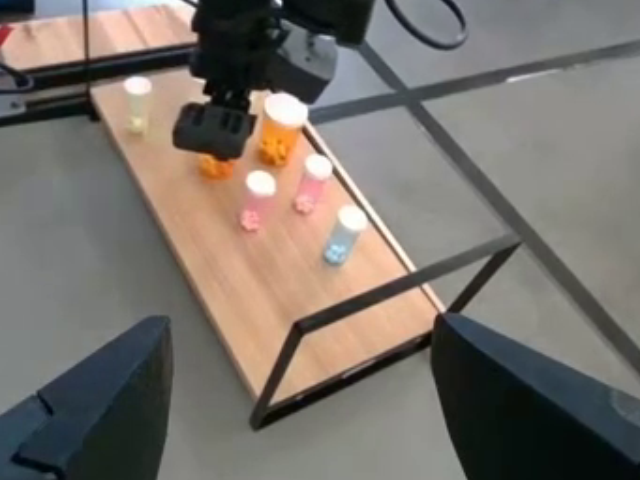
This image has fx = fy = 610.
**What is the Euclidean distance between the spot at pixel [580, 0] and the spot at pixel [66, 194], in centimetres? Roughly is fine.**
About 302 centimetres.

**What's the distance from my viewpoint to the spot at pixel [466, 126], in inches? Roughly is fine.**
I'd say 88 inches.

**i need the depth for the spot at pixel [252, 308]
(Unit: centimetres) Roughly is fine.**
The camera is 54 centimetres from the spot at pixel [252, 308].

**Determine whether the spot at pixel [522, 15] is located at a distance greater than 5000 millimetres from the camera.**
no

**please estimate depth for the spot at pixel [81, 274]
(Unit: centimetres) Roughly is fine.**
Approximately 56 centimetres.

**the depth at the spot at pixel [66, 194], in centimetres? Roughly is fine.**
About 61 centimetres from the camera.

